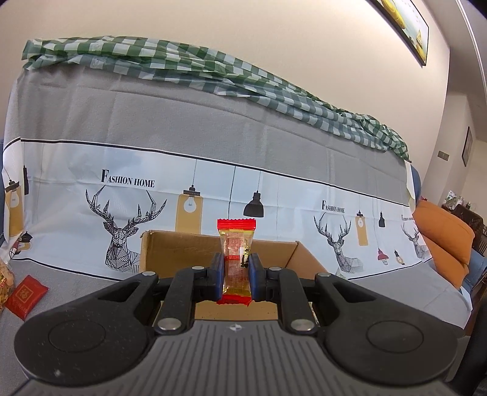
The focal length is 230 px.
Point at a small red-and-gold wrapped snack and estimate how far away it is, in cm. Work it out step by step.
Position in the image: (236, 244)
Endpoints: (236, 219), (236, 304)
Apparent size = 304 - 219 = 85 px
Physical size ≈ 5.9 cm
Distance = focal length × physical size / apparent size = 230 × 5.9 / 85 = 16.0 cm
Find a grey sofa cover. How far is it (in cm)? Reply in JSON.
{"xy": [91, 128], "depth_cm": 40.7}
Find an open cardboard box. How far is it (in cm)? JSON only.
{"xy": [170, 247], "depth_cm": 33.0}
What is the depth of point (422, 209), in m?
1.04
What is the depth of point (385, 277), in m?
0.63
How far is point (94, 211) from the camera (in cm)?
42.3
